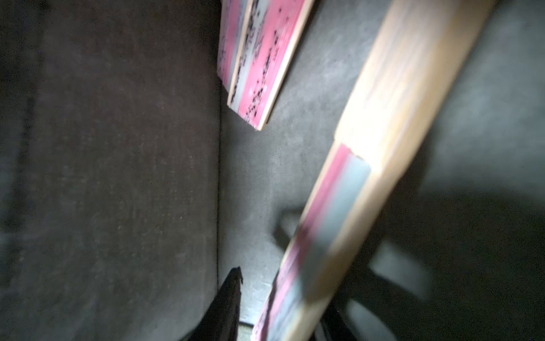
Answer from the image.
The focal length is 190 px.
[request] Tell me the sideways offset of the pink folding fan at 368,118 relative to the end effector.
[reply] 0.028 metres to the right
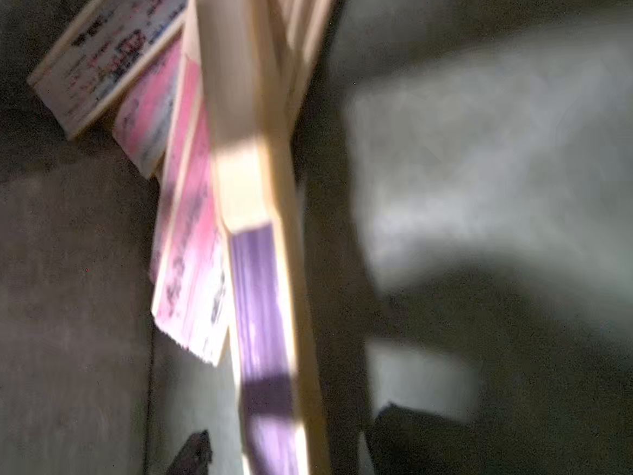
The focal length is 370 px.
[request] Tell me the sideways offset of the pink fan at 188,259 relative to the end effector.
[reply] 0.040 metres to the left
